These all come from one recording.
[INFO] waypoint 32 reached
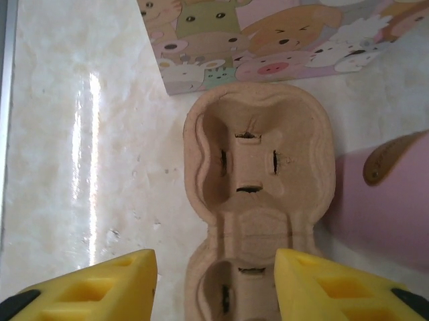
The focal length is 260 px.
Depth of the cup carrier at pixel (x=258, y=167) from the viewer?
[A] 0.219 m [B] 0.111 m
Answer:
A
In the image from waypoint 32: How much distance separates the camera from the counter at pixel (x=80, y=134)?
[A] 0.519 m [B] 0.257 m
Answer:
B
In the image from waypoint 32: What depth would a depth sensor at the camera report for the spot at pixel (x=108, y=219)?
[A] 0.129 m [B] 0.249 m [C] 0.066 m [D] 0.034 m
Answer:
B
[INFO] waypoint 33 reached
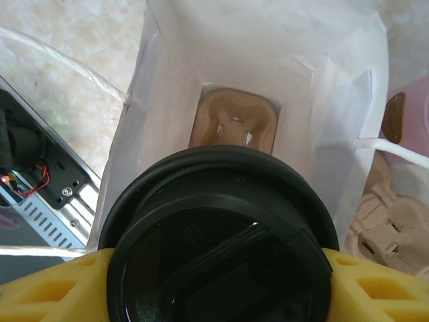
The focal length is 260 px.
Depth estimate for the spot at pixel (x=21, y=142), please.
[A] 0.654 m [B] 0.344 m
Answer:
B
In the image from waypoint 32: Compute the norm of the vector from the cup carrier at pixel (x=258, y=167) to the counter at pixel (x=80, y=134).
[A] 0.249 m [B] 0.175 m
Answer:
B
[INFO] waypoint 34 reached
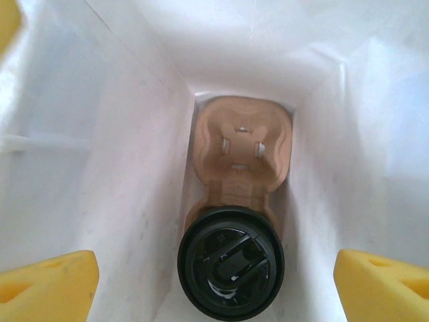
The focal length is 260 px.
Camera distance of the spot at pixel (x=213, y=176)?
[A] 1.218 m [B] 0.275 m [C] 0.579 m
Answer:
B
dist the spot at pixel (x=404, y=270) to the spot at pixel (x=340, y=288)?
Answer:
0.024 m
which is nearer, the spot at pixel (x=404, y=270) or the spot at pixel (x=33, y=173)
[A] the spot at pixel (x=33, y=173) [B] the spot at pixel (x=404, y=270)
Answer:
B
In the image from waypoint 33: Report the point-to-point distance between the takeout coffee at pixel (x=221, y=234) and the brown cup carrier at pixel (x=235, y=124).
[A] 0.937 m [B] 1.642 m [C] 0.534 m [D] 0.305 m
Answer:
D
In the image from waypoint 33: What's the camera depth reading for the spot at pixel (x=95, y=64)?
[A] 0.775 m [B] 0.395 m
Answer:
B
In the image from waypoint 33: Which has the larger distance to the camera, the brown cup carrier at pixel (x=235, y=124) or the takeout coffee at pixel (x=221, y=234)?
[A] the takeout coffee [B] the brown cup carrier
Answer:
B
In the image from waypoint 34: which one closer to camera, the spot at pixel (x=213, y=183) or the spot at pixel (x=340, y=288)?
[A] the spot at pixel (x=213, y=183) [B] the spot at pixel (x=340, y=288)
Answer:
B
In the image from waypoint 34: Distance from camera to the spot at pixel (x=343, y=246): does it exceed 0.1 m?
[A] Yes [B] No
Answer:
A
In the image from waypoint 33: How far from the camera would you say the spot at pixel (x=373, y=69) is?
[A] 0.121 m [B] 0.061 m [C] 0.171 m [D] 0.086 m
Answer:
A
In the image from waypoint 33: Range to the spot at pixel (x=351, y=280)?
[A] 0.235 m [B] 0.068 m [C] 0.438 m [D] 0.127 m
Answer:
B
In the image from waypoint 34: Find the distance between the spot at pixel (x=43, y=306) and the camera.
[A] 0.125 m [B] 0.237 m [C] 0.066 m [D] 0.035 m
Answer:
C
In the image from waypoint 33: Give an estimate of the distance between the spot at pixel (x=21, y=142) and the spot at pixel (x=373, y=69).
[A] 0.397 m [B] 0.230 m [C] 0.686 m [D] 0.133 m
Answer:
A
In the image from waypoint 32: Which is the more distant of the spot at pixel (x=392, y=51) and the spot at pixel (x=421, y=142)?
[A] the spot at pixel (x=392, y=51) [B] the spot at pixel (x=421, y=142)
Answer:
A
